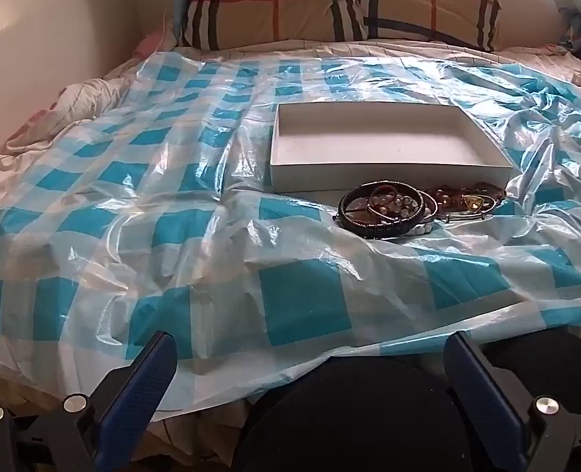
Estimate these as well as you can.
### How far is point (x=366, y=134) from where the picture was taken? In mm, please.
455

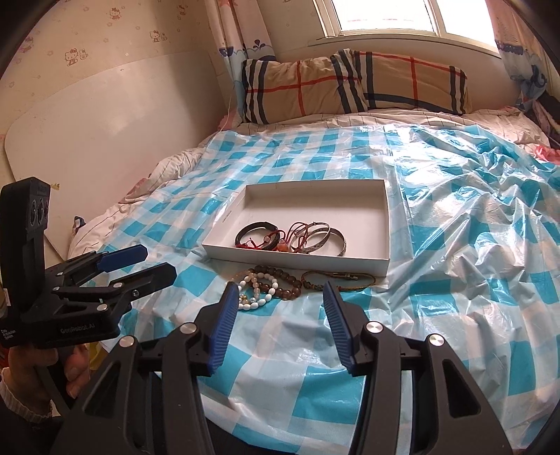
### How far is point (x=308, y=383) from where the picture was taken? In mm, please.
155

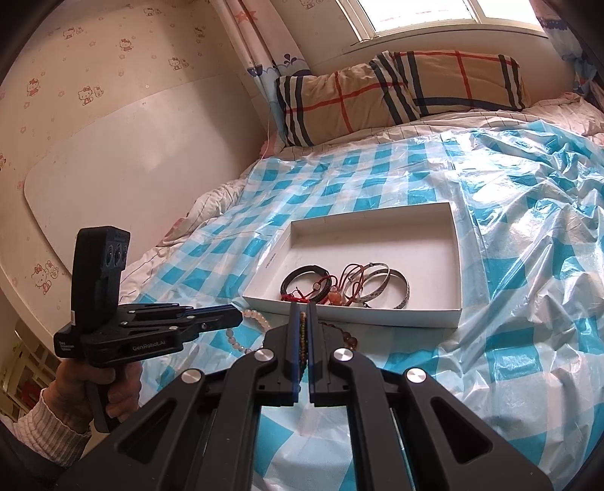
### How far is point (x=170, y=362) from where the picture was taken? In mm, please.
315

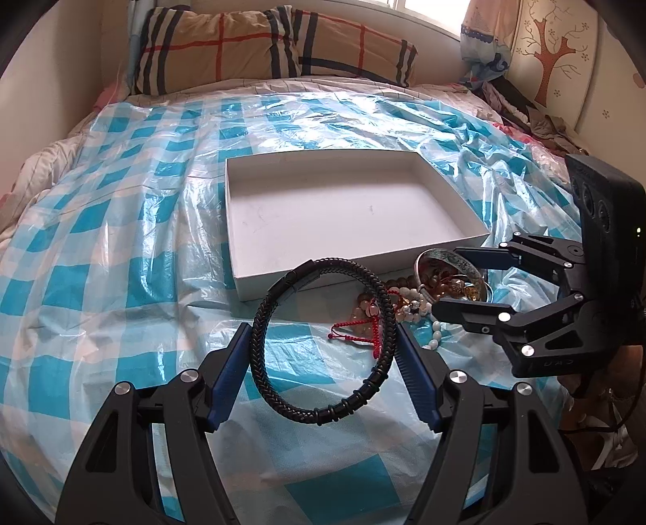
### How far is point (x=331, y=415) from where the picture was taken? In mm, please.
92

